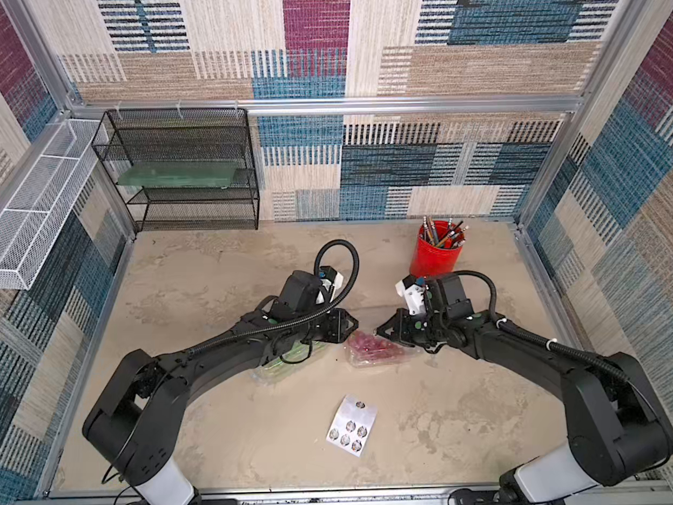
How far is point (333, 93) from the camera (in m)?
0.955
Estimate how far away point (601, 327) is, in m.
0.952
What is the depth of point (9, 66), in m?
0.784
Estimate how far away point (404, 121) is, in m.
1.027
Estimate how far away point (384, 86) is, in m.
0.949
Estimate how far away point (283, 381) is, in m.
0.923
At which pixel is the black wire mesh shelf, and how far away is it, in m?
(191, 170), 1.003 m
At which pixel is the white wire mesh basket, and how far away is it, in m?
(7, 261), 0.704 m
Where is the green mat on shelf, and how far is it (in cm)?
(145, 174), 99.3 cm
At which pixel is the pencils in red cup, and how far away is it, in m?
(454, 237), 0.985 m
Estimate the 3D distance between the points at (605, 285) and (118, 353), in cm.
114.0
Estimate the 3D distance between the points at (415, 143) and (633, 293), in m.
0.594
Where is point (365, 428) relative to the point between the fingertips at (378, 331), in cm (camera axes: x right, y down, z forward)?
-3.7, 18.7, -6.9
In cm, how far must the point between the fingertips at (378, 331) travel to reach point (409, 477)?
29.0
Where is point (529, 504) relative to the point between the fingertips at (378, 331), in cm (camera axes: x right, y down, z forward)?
19.3, 22.7, -26.3
